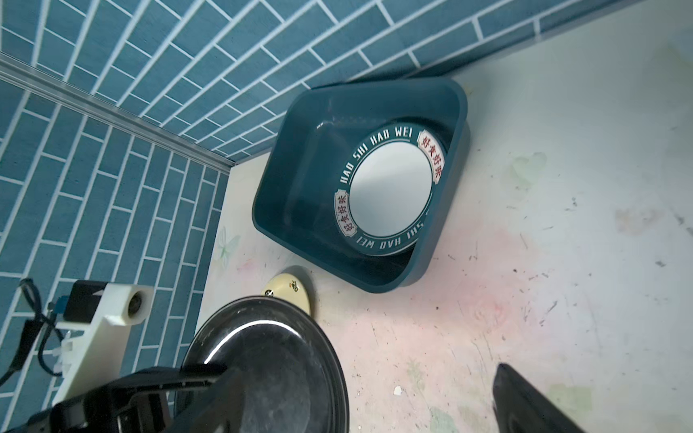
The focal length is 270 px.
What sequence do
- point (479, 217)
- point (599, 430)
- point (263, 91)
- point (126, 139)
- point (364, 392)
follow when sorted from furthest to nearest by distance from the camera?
1. point (126, 139)
2. point (263, 91)
3. point (364, 392)
4. point (479, 217)
5. point (599, 430)

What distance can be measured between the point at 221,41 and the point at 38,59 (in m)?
0.376

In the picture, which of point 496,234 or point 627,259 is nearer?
point 627,259

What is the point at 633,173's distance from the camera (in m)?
0.240

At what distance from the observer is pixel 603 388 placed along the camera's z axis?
215mm

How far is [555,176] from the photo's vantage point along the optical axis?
0.279m

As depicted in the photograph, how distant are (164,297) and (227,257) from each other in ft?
0.598

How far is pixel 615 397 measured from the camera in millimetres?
210

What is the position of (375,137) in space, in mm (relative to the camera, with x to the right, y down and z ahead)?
(45, -109, 407)

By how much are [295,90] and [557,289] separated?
19.00 inches

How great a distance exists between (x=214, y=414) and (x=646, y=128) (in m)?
0.383

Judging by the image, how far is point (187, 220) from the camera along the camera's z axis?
73.7cm

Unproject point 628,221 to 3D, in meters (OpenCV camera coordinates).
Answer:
(0.257, 0.004, 0.234)

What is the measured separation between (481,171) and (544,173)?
6.6cm

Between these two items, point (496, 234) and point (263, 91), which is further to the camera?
point (263, 91)

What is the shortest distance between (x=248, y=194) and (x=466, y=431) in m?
0.609

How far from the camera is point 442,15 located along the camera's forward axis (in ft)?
1.121

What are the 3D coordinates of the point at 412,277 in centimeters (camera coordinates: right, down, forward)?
(7.5, 6.3, 29.7)

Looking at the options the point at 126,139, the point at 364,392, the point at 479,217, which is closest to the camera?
the point at 479,217

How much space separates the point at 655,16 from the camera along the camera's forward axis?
26.1cm

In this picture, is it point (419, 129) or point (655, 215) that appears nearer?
point (655, 215)

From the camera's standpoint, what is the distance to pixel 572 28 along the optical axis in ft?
1.032

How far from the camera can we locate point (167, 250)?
2.287 feet
